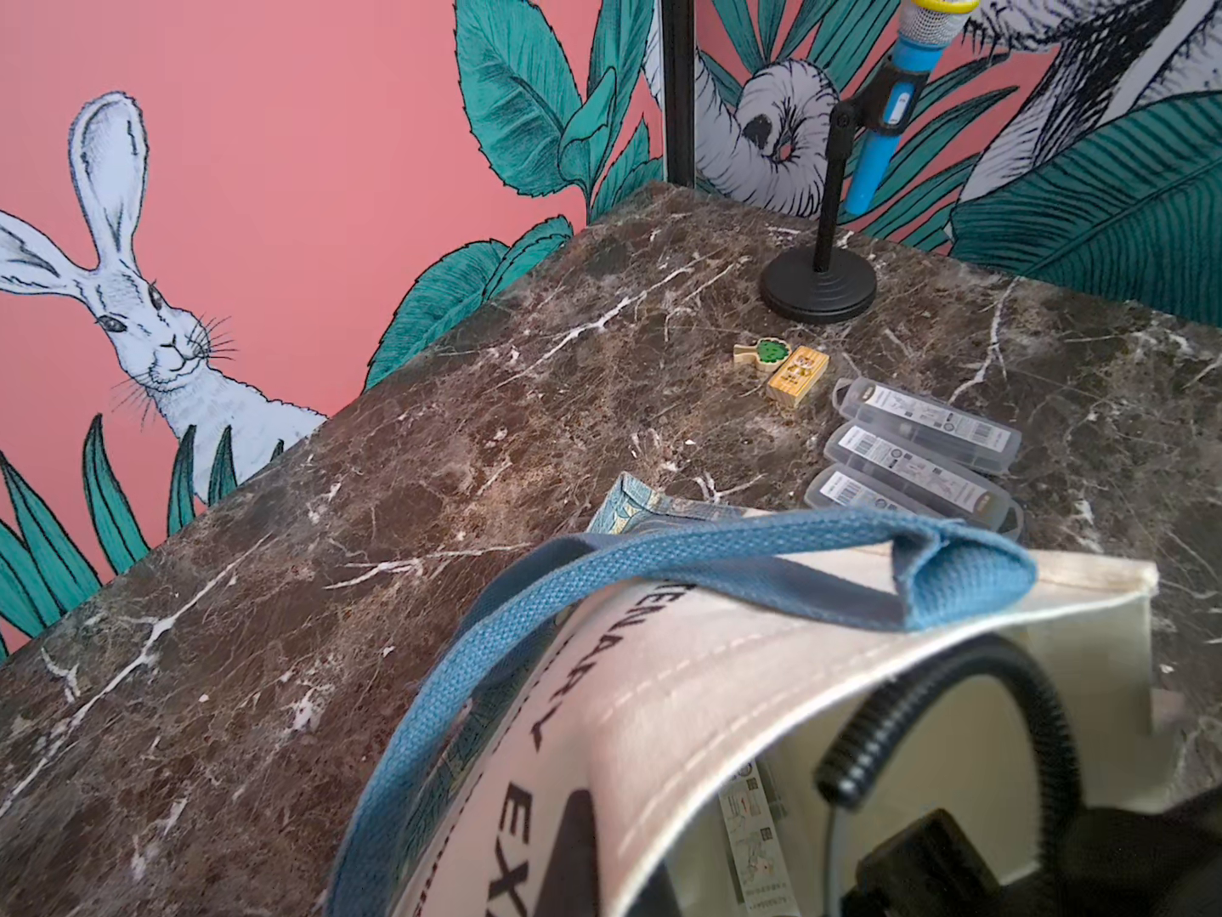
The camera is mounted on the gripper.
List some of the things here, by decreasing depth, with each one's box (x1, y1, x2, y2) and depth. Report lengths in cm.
black microphone stand: [760, 66, 891, 324], 60.1 cm
small yellow box: [766, 346, 829, 408], 53.3 cm
blue and yellow microphone: [843, 0, 980, 218], 48.0 cm
clear plastic case: [840, 377, 1021, 474], 45.7 cm
clear plastic case: [804, 464, 942, 518], 45.3 cm
clear plastic case: [825, 421, 1024, 534], 43.0 cm

